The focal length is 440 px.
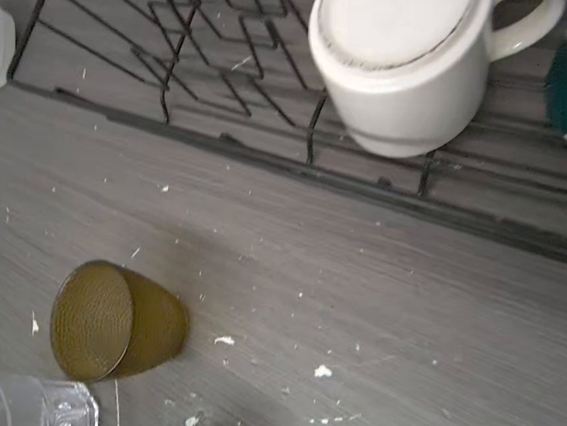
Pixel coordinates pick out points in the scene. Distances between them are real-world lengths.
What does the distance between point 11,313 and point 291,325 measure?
29.3cm

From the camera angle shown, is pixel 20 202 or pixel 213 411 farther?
pixel 20 202

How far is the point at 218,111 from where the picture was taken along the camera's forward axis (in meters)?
0.373

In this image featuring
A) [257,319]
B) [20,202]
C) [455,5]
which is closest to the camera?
[455,5]

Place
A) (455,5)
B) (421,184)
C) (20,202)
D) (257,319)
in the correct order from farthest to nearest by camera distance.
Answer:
(20,202)
(257,319)
(421,184)
(455,5)

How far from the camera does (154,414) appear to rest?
32.4cm

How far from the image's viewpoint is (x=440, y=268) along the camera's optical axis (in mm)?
281

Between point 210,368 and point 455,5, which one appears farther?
point 210,368

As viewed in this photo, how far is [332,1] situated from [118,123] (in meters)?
0.262

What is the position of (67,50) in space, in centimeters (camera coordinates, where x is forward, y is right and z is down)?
(47.2, -24.1, -16.8)

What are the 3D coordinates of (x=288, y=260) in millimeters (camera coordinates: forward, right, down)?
(318, 1, 33)

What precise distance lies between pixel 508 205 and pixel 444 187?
3.7cm

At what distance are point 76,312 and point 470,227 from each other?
0.258 metres

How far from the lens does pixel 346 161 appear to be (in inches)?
12.65

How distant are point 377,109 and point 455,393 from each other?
0.158 metres

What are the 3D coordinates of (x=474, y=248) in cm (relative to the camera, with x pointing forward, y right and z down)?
(27.8, 11.3, 2.1)

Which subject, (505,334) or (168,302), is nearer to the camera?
(505,334)

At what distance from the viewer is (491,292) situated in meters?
0.268

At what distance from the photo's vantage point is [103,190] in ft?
1.315

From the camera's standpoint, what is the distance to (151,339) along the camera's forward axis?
27.5 cm

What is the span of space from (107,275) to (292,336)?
0.428 feet

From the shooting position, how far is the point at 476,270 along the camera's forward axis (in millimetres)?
274

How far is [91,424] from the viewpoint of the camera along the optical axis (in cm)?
33.6
